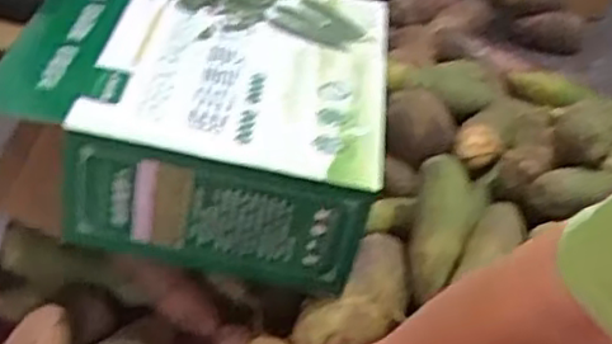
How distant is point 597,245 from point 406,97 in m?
0.67

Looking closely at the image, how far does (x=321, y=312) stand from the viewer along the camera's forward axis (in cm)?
77.8

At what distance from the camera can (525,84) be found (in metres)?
1.37

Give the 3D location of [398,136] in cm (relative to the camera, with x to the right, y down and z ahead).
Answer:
(10.1, -3.9, 94.8)

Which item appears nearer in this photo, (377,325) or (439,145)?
(377,325)

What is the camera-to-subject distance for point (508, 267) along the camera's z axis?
1.483 feet

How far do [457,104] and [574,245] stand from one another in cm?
70.4

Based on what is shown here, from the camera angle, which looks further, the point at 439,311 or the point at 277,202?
the point at 277,202

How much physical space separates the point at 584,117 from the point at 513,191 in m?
0.38

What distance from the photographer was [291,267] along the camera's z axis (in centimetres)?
75.2

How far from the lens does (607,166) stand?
34.81 inches

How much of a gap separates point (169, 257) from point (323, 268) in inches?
5.80

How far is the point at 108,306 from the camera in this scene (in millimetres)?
849

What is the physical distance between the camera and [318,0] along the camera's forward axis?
0.96 metres

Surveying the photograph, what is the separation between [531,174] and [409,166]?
4.98 inches

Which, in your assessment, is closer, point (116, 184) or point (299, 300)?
point (116, 184)

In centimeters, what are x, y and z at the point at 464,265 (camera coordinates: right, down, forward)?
(14.5, 8.8, 78.4)

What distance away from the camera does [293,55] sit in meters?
0.86

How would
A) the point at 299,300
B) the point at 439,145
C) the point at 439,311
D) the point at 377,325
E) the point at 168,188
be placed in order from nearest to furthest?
1. the point at 439,311
2. the point at 168,188
3. the point at 377,325
4. the point at 299,300
5. the point at 439,145

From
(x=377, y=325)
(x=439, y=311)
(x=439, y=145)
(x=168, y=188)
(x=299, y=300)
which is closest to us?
(x=439, y=311)

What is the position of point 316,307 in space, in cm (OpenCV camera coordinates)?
(1.0, 12.9, 78.5)

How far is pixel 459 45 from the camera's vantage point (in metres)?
1.46

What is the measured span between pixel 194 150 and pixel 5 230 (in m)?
0.23
